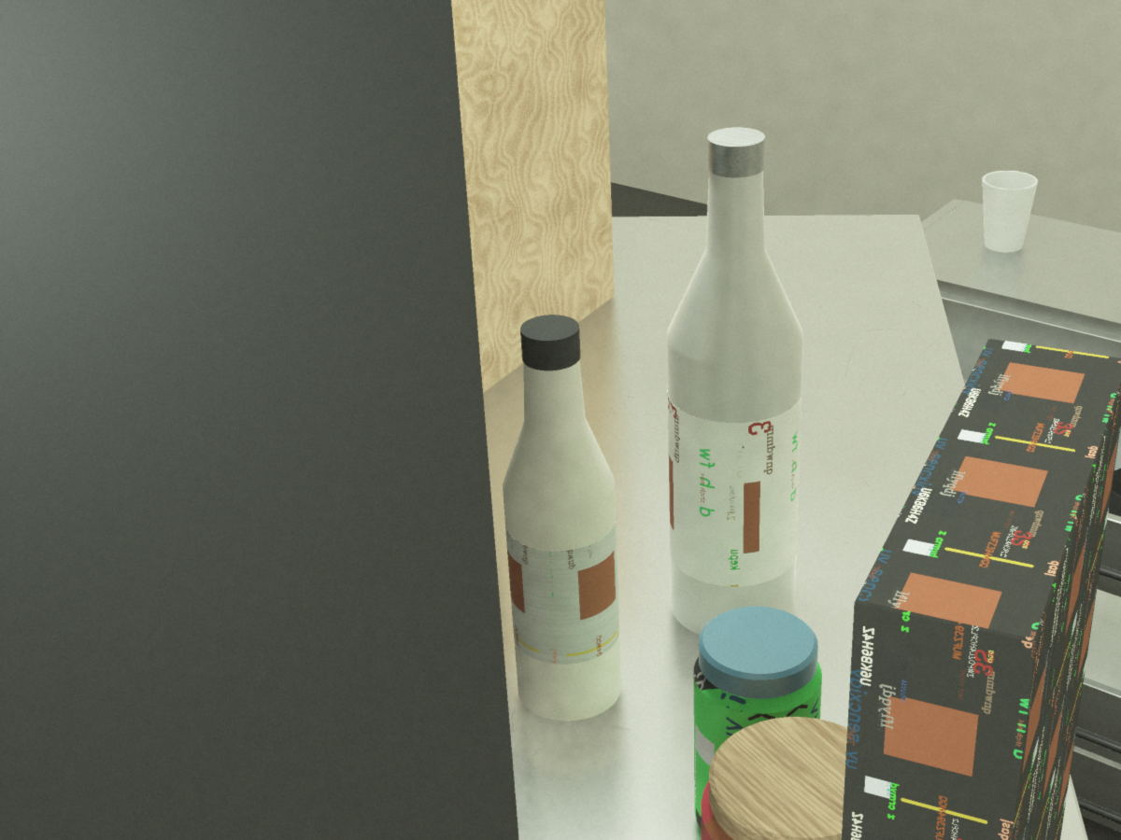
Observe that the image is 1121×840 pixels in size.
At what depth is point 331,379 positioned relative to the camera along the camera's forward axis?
45.9 centimetres

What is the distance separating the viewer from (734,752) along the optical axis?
0.707m

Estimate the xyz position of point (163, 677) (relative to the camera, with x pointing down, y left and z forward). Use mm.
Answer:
(83, 127, 506)

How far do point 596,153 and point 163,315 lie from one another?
88.1 cm

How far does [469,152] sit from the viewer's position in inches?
44.89

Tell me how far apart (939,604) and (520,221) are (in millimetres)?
778

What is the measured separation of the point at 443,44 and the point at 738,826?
0.389 m

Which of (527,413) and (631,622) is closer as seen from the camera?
(527,413)

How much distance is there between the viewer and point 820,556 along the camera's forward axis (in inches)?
39.92

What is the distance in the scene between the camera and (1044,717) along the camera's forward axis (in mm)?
542

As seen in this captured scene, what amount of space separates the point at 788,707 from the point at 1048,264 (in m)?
1.395

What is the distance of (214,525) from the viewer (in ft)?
1.575

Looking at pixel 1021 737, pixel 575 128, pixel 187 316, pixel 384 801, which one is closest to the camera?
pixel 187 316

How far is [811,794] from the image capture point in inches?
26.81

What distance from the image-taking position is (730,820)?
0.675 meters

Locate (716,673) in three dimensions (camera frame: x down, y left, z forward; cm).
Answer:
(11.9, -7.3, 74.1)

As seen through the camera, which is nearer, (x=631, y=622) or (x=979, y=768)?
(x=979, y=768)
